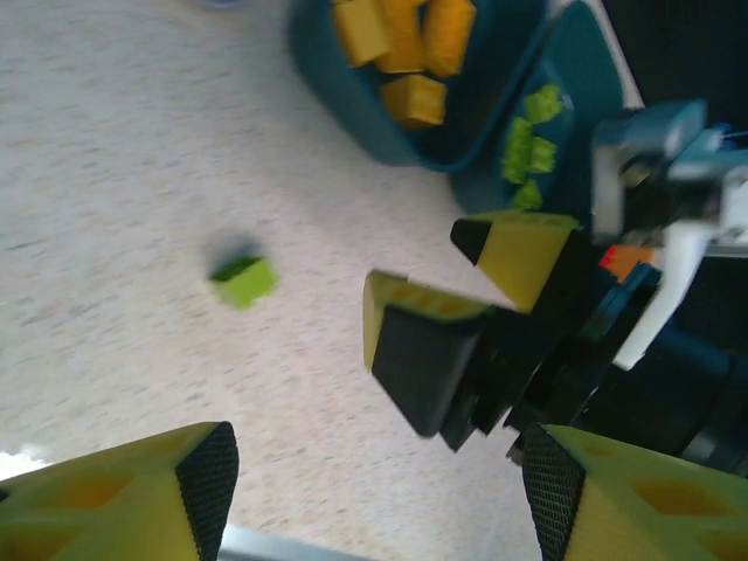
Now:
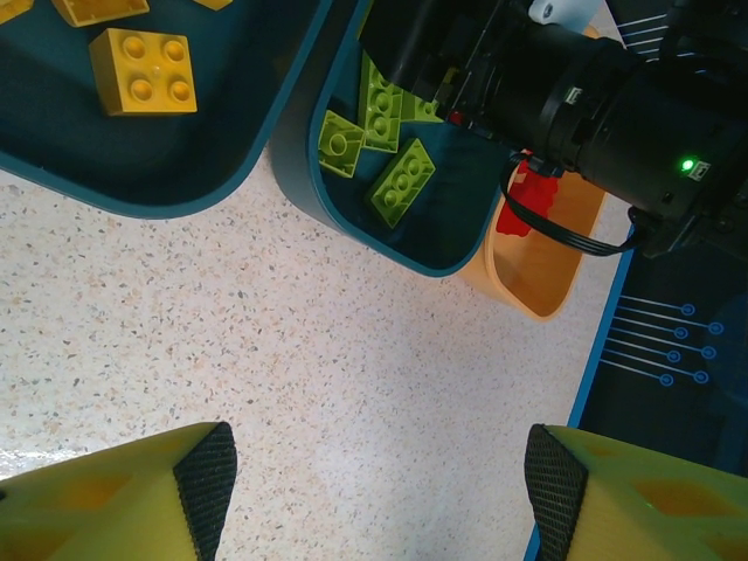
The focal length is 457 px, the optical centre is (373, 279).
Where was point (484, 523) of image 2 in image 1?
hidden
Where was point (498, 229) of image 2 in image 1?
hidden
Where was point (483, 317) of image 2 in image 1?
hidden
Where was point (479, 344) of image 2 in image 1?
hidden
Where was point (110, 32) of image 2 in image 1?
[414, 75]
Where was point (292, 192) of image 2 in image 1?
[465, 192]
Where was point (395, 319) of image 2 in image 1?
hidden
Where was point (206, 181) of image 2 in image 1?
[445, 161]
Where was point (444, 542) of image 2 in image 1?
[517, 538]
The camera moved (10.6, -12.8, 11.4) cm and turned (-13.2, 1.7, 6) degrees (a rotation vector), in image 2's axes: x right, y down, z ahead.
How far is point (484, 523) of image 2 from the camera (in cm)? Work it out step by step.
In image 1: hidden, so can't triangulate
Depth by eye: about 55.6 cm
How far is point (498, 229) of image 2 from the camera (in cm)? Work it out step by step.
In image 1: hidden, so can't triangulate
Depth by eye: about 44.3 cm
